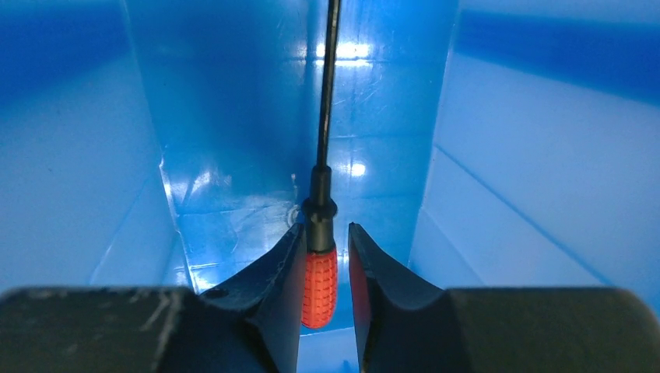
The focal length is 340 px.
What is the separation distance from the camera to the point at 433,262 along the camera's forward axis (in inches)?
6.96

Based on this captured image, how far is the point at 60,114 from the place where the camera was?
0.248 ft

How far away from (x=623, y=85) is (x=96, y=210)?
0.443 ft

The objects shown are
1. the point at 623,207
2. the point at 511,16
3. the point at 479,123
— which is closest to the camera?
the point at 623,207

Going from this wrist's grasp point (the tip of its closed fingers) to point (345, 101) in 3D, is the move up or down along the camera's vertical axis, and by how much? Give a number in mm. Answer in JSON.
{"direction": "up", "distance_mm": 55}

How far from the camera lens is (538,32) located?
0.101m

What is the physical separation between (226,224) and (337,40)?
0.099m

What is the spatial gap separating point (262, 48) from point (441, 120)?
0.087 m

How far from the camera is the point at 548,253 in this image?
0.341 ft

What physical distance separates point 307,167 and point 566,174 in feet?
0.332

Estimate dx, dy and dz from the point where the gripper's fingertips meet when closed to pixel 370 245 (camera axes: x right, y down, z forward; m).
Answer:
(0.015, 0.002, -0.038)

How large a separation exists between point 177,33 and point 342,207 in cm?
10.5

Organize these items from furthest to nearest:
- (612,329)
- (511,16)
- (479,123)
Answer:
(479,123) → (511,16) → (612,329)

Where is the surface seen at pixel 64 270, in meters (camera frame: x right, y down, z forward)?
(-0.059, 0.019, 0.074)

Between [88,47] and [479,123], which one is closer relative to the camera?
[88,47]

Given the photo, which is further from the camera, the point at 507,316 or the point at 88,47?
the point at 88,47

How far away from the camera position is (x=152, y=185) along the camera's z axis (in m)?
0.131

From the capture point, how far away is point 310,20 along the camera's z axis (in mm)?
128

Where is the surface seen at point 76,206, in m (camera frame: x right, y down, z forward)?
(-0.061, 0.005, 0.080)

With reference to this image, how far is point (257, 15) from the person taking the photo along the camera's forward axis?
0.124m

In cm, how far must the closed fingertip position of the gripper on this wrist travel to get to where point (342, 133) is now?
4.3

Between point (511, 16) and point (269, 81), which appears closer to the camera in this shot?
point (511, 16)

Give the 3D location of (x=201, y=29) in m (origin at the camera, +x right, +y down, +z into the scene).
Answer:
(-0.047, -0.057, 0.122)

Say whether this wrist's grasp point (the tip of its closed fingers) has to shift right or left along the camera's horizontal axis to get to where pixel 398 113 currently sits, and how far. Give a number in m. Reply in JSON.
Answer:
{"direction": "right", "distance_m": 0.033}

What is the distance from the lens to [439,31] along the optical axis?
0.141 meters

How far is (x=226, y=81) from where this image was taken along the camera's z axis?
133 mm
